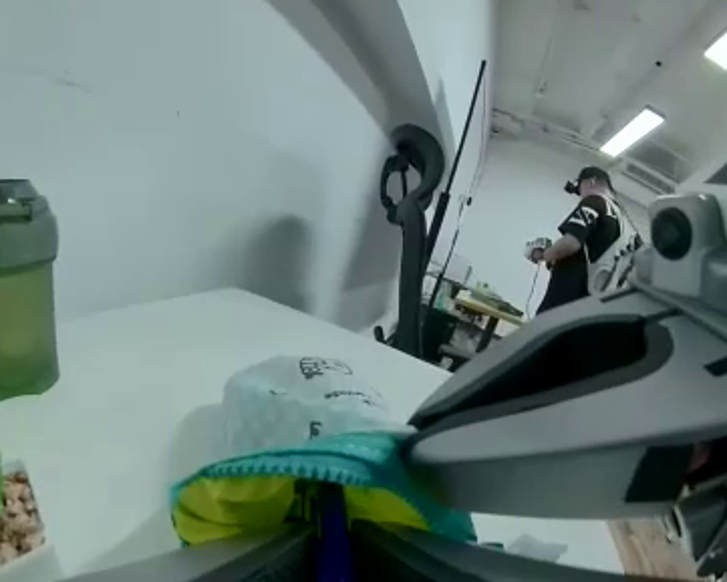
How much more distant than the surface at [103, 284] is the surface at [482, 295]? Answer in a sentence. Along the optical axis, the surface at [482, 295] is offset behind the surface at [103, 284] by 172.9 cm.
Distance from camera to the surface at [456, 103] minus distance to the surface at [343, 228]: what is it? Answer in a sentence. Relative to the surface at [343, 228], the surface at [456, 103] is further back by 35.3 cm.
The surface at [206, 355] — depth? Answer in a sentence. From the lens, the surface at [206, 355] is about 28.1 cm away.
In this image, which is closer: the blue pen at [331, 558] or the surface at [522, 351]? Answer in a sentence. Comparing the blue pen at [331, 558] and the surface at [522, 351], the smaller distance from the camera belongs to the blue pen at [331, 558].
